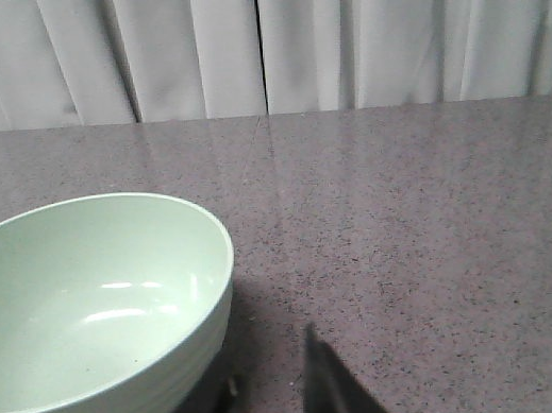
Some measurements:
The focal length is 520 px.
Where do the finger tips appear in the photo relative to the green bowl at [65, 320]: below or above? below
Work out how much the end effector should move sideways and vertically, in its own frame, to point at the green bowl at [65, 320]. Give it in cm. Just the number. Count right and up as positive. -15.2, -12.2
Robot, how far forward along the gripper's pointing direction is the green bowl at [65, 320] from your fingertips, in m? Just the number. 0.249
